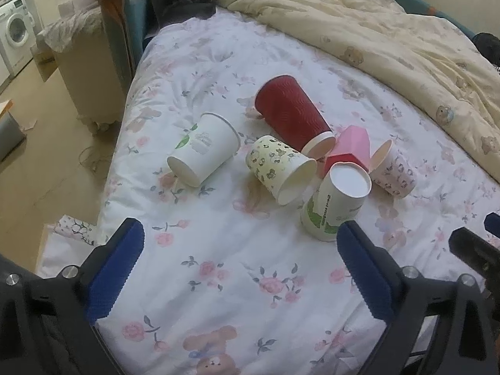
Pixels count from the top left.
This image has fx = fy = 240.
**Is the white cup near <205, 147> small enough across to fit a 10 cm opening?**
Yes.

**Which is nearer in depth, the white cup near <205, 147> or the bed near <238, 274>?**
The bed.

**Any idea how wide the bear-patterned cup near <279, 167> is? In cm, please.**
5.7 cm.

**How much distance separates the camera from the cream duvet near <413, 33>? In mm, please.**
672 mm.

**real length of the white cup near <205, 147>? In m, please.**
0.097 m.

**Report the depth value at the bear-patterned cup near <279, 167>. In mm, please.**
268 mm.

